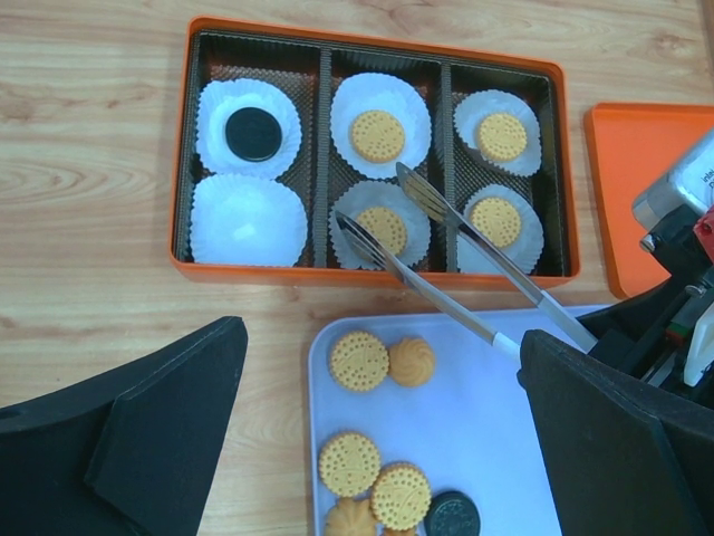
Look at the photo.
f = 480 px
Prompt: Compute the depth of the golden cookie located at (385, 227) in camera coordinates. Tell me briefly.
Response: The estimated depth of the golden cookie located at (385, 227) from the camera is 41 cm.

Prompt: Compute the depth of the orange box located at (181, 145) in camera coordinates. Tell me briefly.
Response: The estimated depth of the orange box located at (181, 145) from the camera is 36 cm.

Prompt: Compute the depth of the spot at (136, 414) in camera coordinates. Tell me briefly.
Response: The estimated depth of the spot at (136, 414) from the camera is 9 cm.

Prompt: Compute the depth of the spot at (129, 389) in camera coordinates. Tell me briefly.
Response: The estimated depth of the spot at (129, 389) from the camera is 9 cm.

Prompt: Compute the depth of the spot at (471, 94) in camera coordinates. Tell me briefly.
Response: The estimated depth of the spot at (471, 94) from the camera is 44 cm.

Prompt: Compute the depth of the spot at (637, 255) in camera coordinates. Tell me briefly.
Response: The estimated depth of the spot at (637, 255) from the camera is 46 cm.

